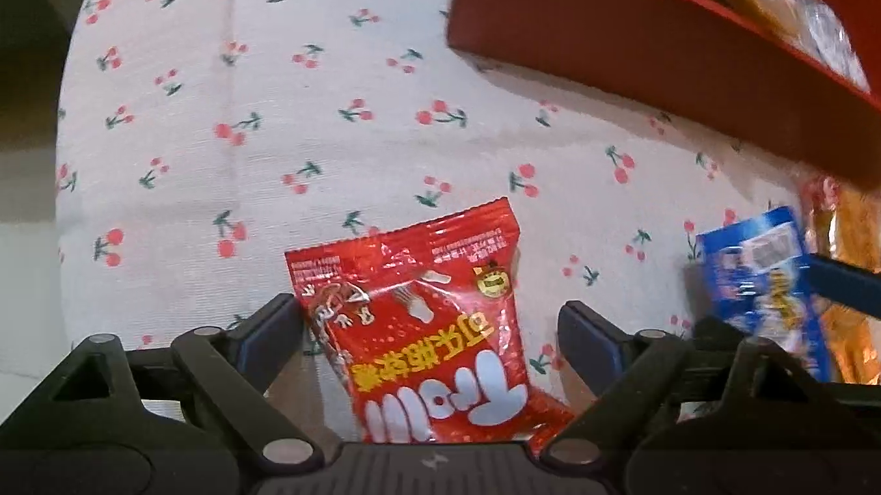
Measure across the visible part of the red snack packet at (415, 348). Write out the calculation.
True span: about 5.7 cm
Endpoints: (334, 371), (517, 320)
Span in pixels = sqrt((517 - 334)^2 + (371 - 320)^2) = 190 px
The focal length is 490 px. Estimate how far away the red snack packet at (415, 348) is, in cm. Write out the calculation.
Distance = focal length * true span / span in pixels = 490 * 5.7 / 190 = 14.7 cm
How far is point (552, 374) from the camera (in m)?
0.162
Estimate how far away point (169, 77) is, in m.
0.173
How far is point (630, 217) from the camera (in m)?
0.187
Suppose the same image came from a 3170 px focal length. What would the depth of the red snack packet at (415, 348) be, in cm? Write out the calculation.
Distance = focal length * true span / span in pixels = 3170 * 5.7 / 190 = 95.1 cm
